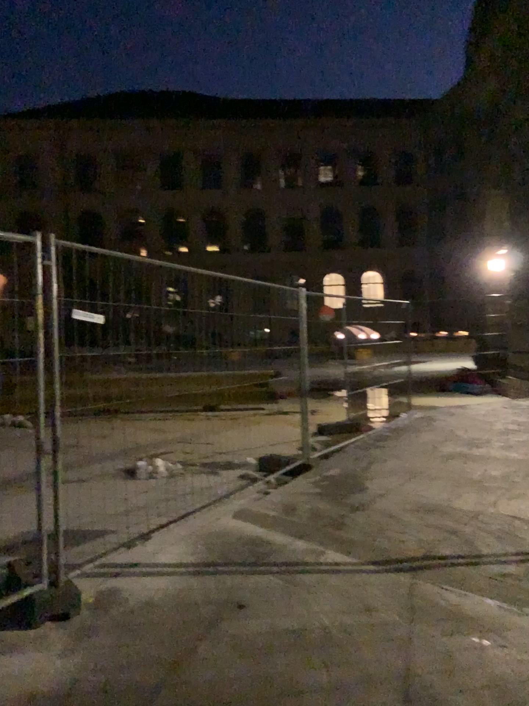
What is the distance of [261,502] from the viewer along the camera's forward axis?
4.83 meters

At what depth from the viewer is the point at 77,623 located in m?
2.93

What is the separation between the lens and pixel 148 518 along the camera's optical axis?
150 inches

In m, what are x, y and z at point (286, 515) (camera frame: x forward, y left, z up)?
(4.57, -0.18, -1.33)

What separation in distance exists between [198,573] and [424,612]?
4.35 feet

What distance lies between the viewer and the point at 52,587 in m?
2.99

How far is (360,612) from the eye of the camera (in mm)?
3033

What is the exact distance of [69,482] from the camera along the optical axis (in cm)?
316

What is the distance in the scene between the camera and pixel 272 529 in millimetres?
4301

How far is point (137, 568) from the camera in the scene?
3.59 m

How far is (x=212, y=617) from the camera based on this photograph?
2996 millimetres

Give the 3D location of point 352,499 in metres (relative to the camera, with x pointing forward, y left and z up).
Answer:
(4.88, -0.74, -1.28)

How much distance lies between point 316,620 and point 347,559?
2.71ft

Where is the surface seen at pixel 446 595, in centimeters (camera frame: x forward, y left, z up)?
(320, -100, -136)
